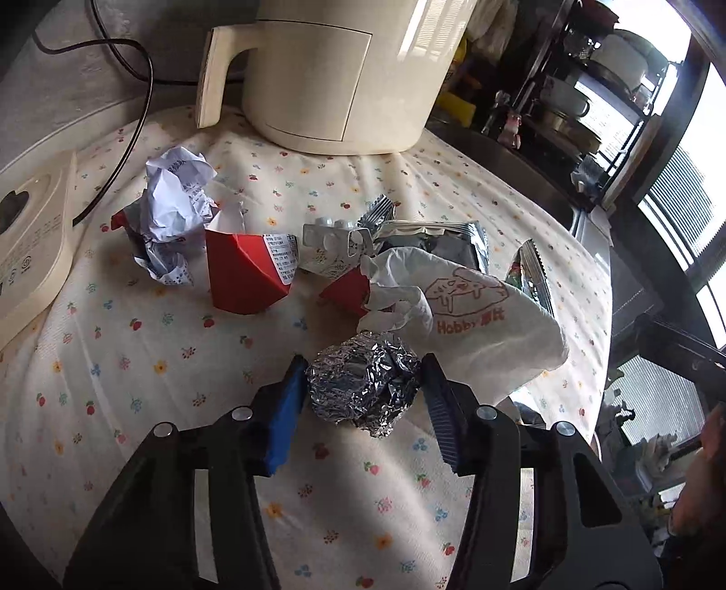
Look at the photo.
What's the camera depth reading for the crumpled foil ball located at <363, 383>? Give it in cm.
10.4 cm.
What's the camera depth reading for the white paper bag located at <472, 314>? Give it in cm.
11.5 cm.
What's the camera depth reading for the spot at pixel <535, 321>? Give it in cm.
10.8 cm.
What's the camera depth reading for the flowered cloth located at <136, 371>? Give it in cm.
10.2 cm.
What's the camera depth reading for the spot at pixel <489, 218>? Give it in cm.
27.6 cm.
What's the camera depth reading for the spot at pixel <489, 252>? Give it in cm.
23.6 cm.
Where along the depth axis is the spot at pixel <243, 387>, counting from the camera? Give it in cm.
11.8 cm.
